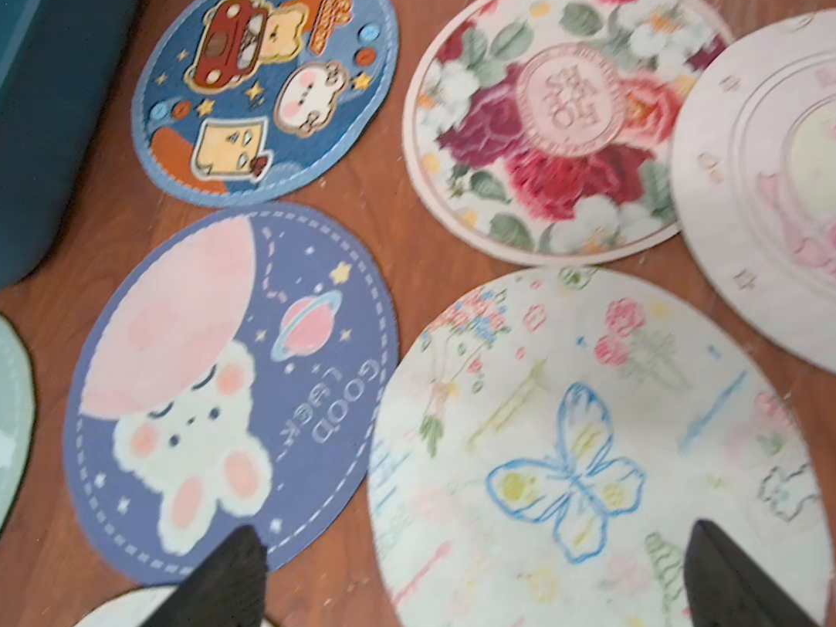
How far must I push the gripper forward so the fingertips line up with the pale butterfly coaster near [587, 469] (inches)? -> Around 3.6 inches to go.
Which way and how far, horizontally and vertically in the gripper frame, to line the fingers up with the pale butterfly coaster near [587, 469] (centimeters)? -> Go 4.3 centimeters right and 7.7 centimeters down.
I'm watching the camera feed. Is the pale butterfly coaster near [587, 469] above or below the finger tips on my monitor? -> In the photo, the pale butterfly coaster near [587, 469] is above the finger tips.
